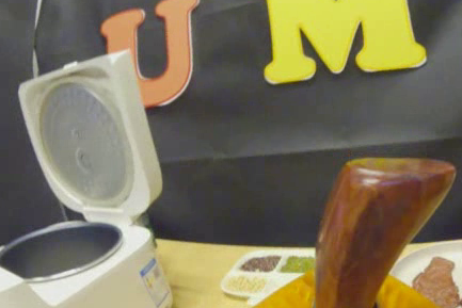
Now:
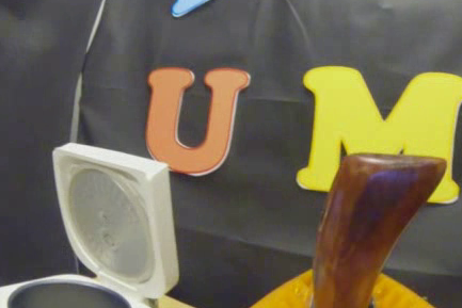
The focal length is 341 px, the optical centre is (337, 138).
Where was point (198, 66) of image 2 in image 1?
[147, 2]
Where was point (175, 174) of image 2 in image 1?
[146, 108]
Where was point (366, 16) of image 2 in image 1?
out of view
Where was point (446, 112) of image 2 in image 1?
out of view
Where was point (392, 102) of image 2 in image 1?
out of view
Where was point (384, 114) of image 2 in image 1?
out of view
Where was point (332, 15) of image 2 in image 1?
out of view
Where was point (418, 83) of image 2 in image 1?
out of view
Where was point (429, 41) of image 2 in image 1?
out of view
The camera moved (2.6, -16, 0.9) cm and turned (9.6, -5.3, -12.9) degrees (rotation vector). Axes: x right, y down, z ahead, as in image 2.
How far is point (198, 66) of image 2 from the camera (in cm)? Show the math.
In image 1: (147, 2)
Lens distortion: too large to triangulate
Depth ≈ 85.4 cm
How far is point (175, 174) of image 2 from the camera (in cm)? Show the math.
In image 1: (146, 108)
Lens distortion: too large to triangulate
Depth ≈ 82.6 cm
